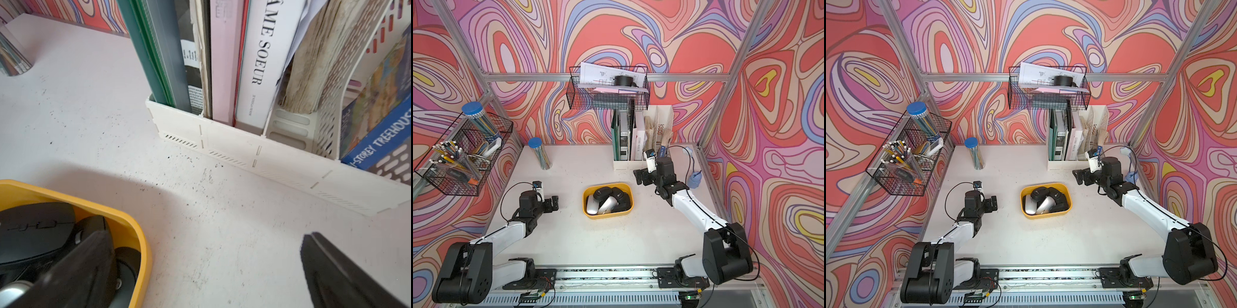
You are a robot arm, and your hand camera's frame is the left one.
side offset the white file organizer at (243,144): right: 42mm
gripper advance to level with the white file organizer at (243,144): 169mm
